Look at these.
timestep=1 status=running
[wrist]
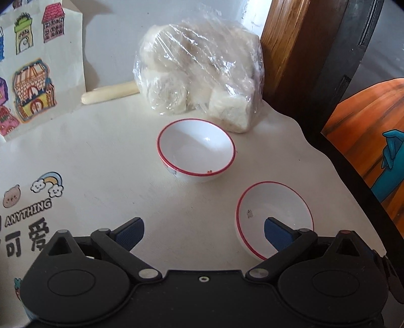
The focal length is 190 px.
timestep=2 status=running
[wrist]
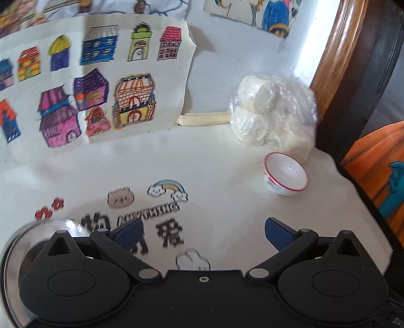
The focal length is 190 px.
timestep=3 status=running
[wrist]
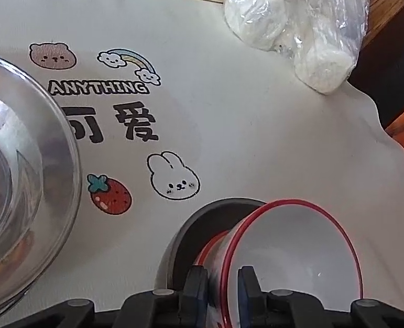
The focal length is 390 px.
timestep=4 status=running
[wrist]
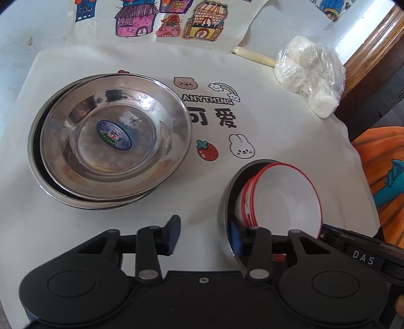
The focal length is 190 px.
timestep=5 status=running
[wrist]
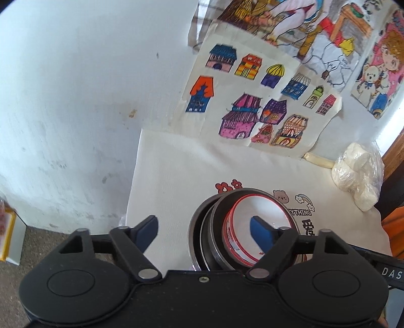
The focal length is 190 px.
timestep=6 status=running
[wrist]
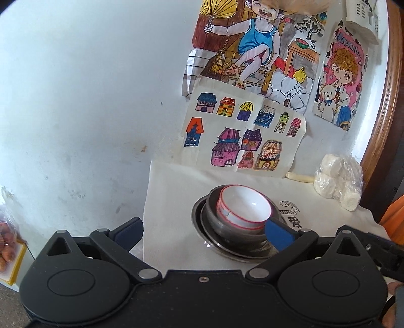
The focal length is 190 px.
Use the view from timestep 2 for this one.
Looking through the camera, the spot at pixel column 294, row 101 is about 12.5in away.
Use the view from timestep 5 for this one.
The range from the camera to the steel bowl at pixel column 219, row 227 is 7.7in.
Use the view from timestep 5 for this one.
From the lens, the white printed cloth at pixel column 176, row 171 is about 12.4in away.
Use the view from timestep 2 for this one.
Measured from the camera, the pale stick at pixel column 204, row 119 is 15.4in away.
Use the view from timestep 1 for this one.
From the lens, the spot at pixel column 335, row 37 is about 12.6in away.
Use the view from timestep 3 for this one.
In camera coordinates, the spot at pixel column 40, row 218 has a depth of 6.9in.
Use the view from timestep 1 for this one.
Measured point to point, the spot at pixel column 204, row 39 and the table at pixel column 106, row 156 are 8.0in apart.
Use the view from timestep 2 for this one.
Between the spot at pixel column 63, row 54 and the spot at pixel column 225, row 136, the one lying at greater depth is the spot at pixel column 225, row 136.
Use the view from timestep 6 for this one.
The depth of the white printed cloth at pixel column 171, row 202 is 14.2in.
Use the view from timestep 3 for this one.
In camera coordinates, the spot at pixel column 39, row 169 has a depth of 7.5in.
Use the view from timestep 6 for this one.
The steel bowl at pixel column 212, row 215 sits 10.6in from the camera.
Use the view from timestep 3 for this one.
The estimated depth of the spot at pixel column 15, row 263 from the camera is 6.1in.
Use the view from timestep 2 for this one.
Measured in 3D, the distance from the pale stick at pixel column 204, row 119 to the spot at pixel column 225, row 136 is 2.3in.
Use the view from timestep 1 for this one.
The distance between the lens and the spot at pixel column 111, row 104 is 11.1in.
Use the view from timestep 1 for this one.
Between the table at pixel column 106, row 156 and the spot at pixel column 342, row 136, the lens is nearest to the table at pixel column 106, row 156.
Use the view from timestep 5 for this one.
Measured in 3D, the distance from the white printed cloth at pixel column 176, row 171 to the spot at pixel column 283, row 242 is 9.8in.
